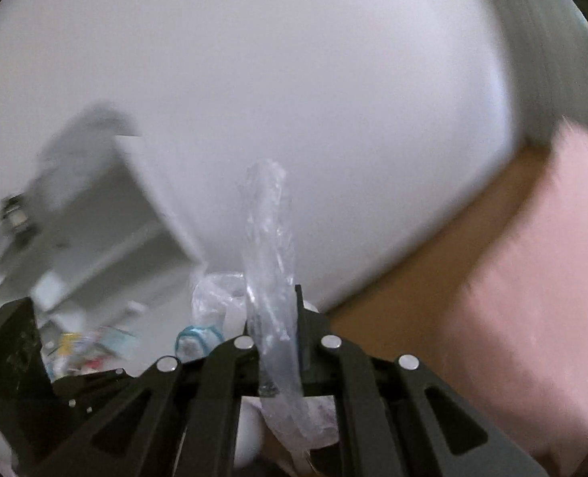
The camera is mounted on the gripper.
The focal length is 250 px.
Question: How far does the camera sit from the surface at column 197, row 174?
1) 891 mm
2) 573 mm
Answer: 2

Question: How far away does the surface at column 312, row 389 sit from the point where this was shot?
1) 68 mm
2) 39 mm
Answer: 1

Question: Tell me the distance from the camera to the surface at column 170, row 309.
1) 2193 mm
2) 998 mm
3) 454 mm
Answer: 3

Question: I need to know which of the surface at column 234, row 183 and the surface at column 126, row 365 is farther from the camera.
1) the surface at column 234, row 183
2) the surface at column 126, row 365
Answer: 1

